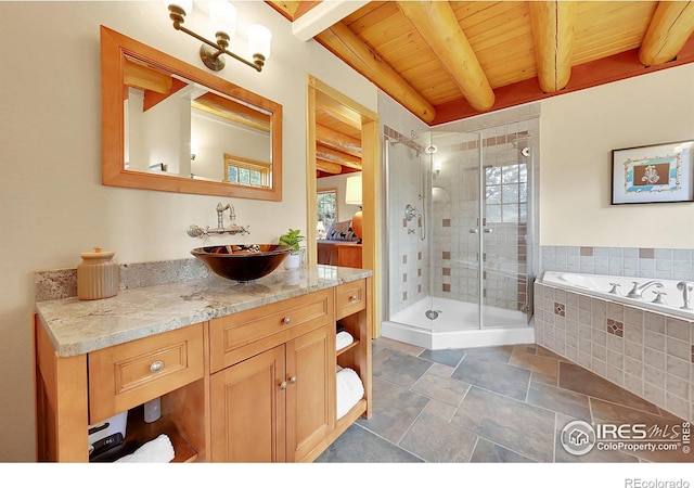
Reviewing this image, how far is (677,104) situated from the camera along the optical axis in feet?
7.38

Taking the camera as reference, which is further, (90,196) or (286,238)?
(286,238)

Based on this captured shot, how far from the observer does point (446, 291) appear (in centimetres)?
329

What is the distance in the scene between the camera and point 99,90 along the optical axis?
1.05 meters

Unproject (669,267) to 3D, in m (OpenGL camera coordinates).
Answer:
(2.79, -0.20, -2.30)

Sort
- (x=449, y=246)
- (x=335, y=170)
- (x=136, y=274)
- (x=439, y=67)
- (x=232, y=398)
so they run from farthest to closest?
(x=335, y=170)
(x=449, y=246)
(x=439, y=67)
(x=136, y=274)
(x=232, y=398)

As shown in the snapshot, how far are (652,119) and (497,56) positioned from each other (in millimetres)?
1457

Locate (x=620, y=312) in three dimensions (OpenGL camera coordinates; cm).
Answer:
(188, -47, -183)

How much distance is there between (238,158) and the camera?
1528 millimetres

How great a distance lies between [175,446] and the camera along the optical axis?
892mm

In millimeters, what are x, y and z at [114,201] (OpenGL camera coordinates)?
(-961, 177, -1099)

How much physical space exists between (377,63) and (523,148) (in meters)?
1.83

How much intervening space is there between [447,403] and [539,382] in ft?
2.51

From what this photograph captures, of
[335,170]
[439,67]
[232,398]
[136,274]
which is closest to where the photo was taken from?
[232,398]

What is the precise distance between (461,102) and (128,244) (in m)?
3.54

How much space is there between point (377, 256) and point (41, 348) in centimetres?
221

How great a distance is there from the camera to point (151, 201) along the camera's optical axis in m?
1.20

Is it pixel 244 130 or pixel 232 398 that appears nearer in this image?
pixel 232 398

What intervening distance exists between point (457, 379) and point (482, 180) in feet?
6.88

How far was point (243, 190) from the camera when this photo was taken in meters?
1.52

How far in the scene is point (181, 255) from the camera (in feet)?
4.25

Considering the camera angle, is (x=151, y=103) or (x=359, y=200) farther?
(x=359, y=200)

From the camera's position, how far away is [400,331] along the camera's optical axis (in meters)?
2.62
